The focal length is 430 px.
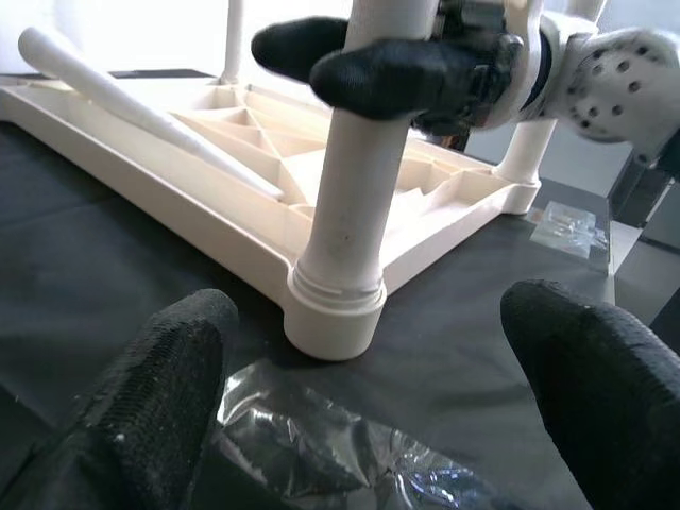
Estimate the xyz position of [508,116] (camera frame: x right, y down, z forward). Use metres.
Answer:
(0.087, -0.075, 0.234)

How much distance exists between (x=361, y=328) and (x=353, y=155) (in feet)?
0.321

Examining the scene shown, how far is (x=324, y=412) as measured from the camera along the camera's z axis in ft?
0.725

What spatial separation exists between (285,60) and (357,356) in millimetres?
168

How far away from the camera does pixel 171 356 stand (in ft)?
0.225

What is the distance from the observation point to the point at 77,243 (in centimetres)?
30.2

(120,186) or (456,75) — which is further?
(120,186)

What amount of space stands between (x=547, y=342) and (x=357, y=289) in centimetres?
15.5

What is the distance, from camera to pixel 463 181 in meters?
0.510

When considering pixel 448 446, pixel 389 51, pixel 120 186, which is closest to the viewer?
pixel 389 51

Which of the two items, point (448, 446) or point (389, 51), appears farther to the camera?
point (448, 446)

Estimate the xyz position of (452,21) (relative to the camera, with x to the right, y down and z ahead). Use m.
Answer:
(0.051, -0.113, 0.210)

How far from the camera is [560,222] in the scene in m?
0.522

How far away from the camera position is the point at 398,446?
0.695 feet

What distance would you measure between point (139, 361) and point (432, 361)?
228 mm

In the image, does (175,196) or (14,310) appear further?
(175,196)

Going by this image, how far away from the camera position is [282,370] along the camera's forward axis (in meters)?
0.240

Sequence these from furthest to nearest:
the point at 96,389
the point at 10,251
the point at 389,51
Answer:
the point at 10,251, the point at 389,51, the point at 96,389

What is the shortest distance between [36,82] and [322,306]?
0.458m

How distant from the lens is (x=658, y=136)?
0.238 meters

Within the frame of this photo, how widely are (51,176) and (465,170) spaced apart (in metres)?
0.420

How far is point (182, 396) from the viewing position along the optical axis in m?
0.069

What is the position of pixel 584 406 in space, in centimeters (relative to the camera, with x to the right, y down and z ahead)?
(4.0, 2.6, 7.3)
